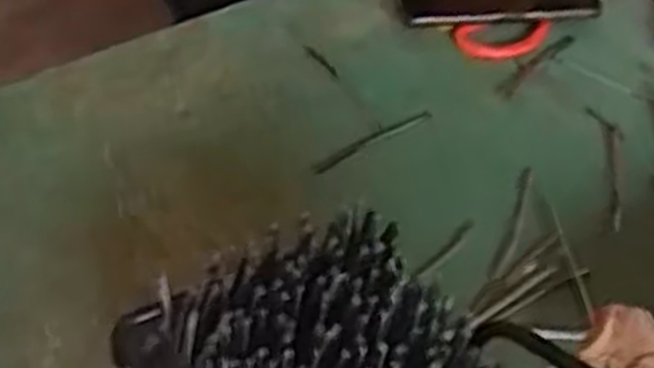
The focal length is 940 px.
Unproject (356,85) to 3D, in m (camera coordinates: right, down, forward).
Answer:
(0.022, -0.074, 0.706)

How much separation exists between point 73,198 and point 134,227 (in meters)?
0.05

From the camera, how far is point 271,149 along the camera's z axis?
0.67m

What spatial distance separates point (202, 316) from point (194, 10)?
1.343 ft

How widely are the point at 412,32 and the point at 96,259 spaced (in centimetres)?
32.0

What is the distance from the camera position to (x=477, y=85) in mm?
723

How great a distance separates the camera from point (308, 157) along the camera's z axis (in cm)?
66.0

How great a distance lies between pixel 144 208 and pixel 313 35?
0.22 meters

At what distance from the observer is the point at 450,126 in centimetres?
69.2

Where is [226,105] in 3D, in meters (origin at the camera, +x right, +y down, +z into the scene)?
(-0.076, -0.060, 0.707)

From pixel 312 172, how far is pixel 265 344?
0.826 ft

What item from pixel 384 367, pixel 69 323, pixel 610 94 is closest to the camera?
pixel 384 367

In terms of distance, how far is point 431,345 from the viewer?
418 mm

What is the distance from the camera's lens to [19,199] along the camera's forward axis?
0.62m

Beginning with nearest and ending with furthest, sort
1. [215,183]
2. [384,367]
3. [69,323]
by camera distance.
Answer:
[384,367] < [69,323] < [215,183]

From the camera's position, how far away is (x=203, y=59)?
721mm

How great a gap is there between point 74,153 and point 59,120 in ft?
0.11

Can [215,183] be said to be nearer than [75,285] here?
No

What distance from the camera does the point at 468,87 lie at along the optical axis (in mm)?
719

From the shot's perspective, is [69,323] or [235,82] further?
[235,82]

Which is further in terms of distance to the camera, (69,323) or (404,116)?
(404,116)

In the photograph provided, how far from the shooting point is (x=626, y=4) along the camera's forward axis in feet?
2.58

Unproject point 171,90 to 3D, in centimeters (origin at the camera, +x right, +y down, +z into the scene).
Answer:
(-11.7, -7.0, 70.2)
